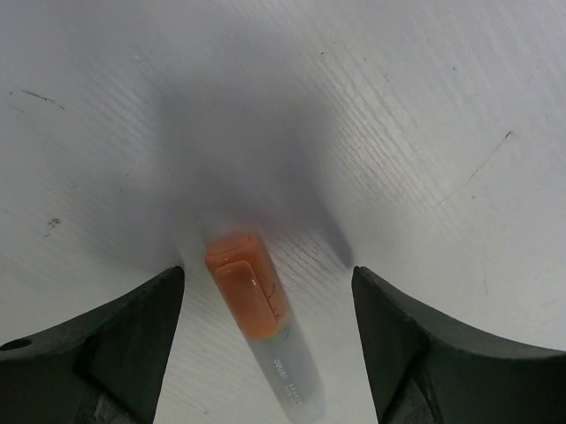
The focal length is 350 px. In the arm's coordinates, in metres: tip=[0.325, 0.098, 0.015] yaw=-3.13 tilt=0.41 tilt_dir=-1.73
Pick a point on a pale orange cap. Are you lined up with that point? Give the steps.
Pale orange cap: at (240, 265)
Spot straight below the gripper: (269, 271)
Error right in the image ≈ -0.012 m
Error up in the image ≈ 0.010 m
Image right, in the arm's axes = (cos(yaw), sin(yaw)) = (cos(-3.13), sin(-3.13)) = (-1.000, -0.012)
Image up, in the arm's axes = (-sin(yaw), cos(yaw)) = (0.012, -1.000)
Move = error right × image right + error up × image up = -0.012 × (-1.000, -0.012) + 0.010 × (0.012, -1.000) = (0.012, -0.010) m
New position = tip + move = (0.325, 0.098) + (0.012, -0.010) = (0.337, 0.088) m
Distance to move = √(0.012² + (-0.010)²) = 0.016 m
Lined up (within 0.02 m)? 0.016 < 0.02, so yes
